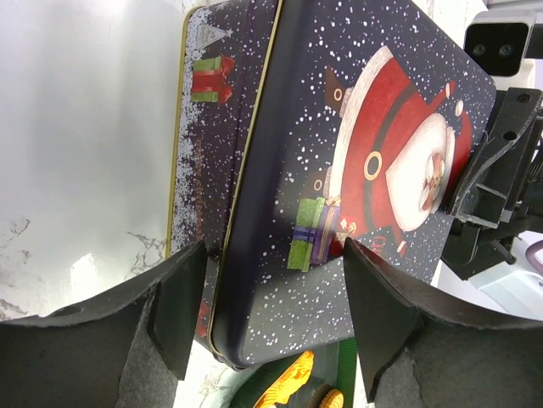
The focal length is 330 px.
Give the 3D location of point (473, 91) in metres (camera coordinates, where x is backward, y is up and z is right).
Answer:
(-0.192, 0.066, 0.114)

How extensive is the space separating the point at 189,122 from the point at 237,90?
1.33 inches

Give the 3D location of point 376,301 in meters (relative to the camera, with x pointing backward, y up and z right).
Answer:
(-0.099, -0.029, 0.030)

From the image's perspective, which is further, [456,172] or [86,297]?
[456,172]

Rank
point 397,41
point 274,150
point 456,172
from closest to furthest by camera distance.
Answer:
point 274,150 < point 397,41 < point 456,172

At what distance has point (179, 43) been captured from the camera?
0.497ft

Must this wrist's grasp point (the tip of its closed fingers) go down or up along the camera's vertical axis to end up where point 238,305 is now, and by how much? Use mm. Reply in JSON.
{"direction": "down", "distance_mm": 19}

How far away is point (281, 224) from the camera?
122 millimetres

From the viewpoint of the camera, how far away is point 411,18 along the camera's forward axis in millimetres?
137

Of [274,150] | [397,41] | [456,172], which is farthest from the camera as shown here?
[456,172]

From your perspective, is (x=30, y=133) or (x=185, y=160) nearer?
(x=30, y=133)

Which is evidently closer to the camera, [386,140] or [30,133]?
[30,133]

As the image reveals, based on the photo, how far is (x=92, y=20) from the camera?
123 millimetres

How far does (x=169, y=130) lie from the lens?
0.157 meters

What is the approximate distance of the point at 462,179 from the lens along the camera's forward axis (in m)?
0.196

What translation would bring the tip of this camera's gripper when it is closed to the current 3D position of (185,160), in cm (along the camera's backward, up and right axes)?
(-0.2, 3.9, -4.0)

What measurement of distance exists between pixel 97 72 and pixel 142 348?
4.17 inches

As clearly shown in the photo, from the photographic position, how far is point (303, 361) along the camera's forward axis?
0.279 m

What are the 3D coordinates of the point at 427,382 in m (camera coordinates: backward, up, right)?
(-0.068, -0.037, 0.031)

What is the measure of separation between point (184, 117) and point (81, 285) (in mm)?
86

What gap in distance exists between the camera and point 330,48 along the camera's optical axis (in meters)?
0.116

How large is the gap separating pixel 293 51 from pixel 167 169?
0.279ft

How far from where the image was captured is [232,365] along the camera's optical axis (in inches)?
5.30

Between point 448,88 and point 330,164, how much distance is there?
0.303 ft

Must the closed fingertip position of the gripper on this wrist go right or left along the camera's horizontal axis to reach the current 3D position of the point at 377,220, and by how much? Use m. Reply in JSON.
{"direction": "right", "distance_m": 0.051}

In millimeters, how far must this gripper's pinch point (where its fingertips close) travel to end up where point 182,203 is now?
46

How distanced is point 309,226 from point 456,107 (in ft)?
0.391
